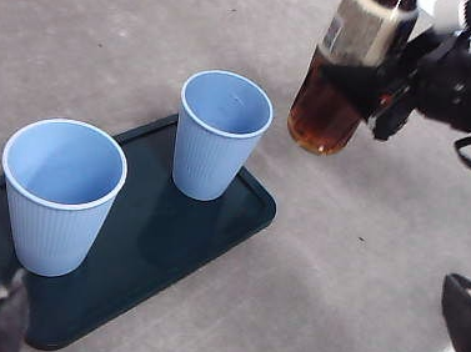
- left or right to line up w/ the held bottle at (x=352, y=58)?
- I'm going with right.
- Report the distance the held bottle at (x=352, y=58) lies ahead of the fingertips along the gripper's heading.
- About 0.415 m, forward only.
